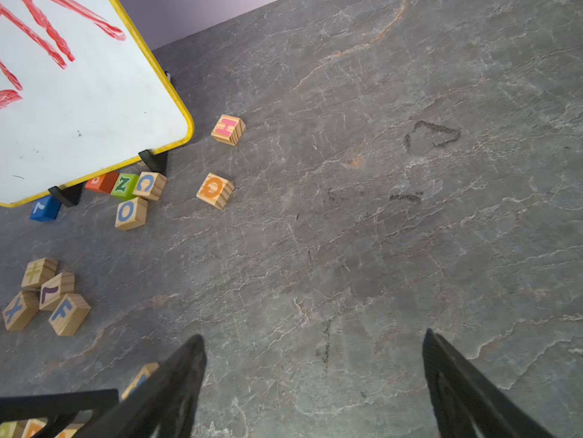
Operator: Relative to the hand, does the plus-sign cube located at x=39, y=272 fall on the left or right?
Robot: left
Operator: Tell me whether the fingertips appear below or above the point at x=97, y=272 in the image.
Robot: below
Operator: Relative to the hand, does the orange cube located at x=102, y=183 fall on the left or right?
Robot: left
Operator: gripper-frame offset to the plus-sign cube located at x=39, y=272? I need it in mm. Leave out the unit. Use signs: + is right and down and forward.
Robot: [-332, 115, 174]
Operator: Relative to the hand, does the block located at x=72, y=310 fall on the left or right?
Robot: left
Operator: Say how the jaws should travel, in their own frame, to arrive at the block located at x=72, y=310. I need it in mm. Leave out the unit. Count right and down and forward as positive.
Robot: [-259, 125, 130]
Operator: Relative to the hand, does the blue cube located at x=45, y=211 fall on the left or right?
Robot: left
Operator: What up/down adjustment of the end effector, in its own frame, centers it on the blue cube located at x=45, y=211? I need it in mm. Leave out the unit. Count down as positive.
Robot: 72
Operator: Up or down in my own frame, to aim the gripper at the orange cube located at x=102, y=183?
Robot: down
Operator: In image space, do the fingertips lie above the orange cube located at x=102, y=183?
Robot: no
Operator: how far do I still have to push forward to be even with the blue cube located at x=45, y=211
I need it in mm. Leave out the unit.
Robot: 240
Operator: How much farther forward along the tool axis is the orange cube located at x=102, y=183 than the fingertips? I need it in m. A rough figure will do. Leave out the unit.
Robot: 0.25
